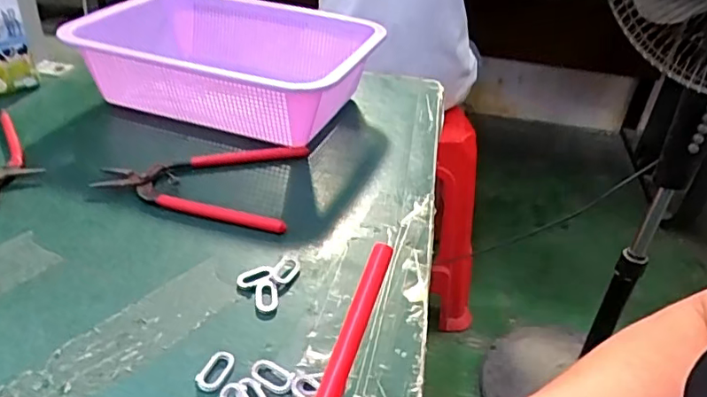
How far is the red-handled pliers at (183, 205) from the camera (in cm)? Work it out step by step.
Edges: (89, 185), (308, 150)
Physical size across the view ≈ 17.5 cm
Size in the image = √((308 − 89)² + (185 − 150)²) = 222 px
Focal length ≈ 560 px
Depth = focal length × physical size ÷ size in the image = 560 × 17.5 ÷ 222 = 44.1 cm
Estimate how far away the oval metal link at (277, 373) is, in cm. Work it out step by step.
Edges: (252, 366), (290, 387)
Physical size across the view ≈ 2.3 cm
Size in the image = √((290 − 252)² + (387 − 366)²) = 43 px
Depth = focal length × physical size ÷ size in the image = 560 × 2.3 ÷ 43 = 30.0 cm
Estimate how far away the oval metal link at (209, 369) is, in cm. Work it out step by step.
Edges: (230, 353), (200, 390)
Physical size across the view ≈ 2.5 cm
Size in the image = √((230 − 200)² + (390 − 353)²) = 48 px
Depth = focal length × physical size ÷ size in the image = 560 × 2.5 ÷ 48 = 29.2 cm
